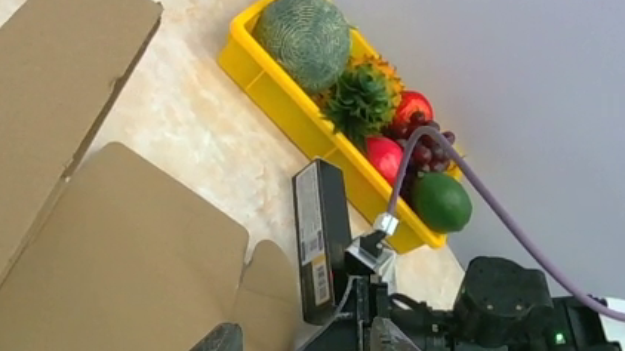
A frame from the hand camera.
Question: Exceeds 5 centimeters in width: the green melon located at 301,28? Reply YES or NO.
Answer: YES

Question: depth of the box located at 249,65
Give it in centimetres. Just the number.
Answer: 67.1

